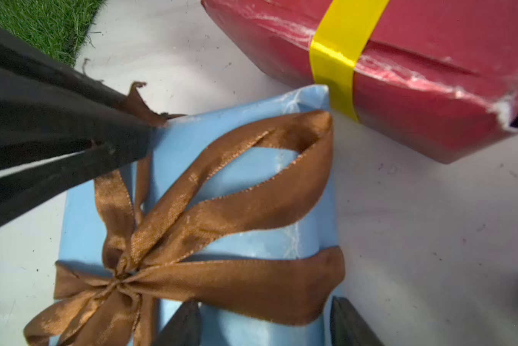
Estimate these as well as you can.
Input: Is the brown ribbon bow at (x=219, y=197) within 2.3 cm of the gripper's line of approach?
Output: no
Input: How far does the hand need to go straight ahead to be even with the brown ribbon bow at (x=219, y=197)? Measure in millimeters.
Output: 16
